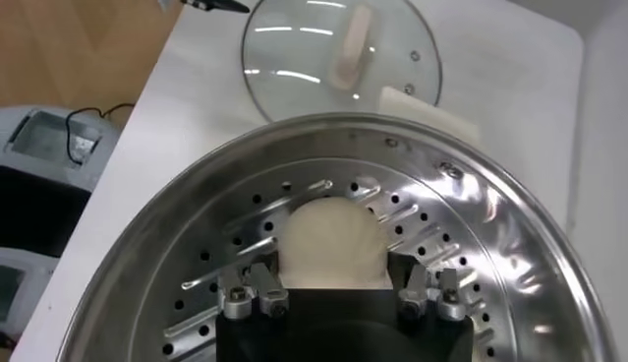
distance camera pixel 69,346
(Unit: cm) Digits only.
15.1
distance camera pixel 299,319
(Unit: cm) Digits only.
14.4
distance camera pixel 35,163
(Unit: cm) Digits only.
80.2
distance camera pixel 110,103
(Unit: cm) Digits only.
105.9
distance camera pixel 377,320
(Unit: cm) Digits only.
14.3
